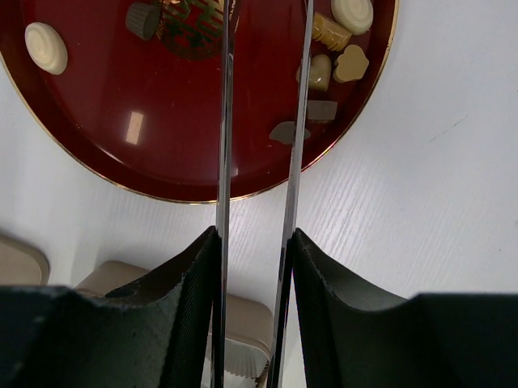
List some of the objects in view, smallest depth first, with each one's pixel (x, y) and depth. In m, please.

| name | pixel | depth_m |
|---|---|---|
| white chocolate candy | [352, 65] | 0.238 |
| white chocolate candy | [320, 67] | 0.244 |
| white chocolate candy | [45, 47] | 0.245 |
| red round tray | [143, 116] | 0.268 |
| beige plastic container | [249, 323] | 0.274 |
| beige plastic container | [20, 263] | 0.304 |

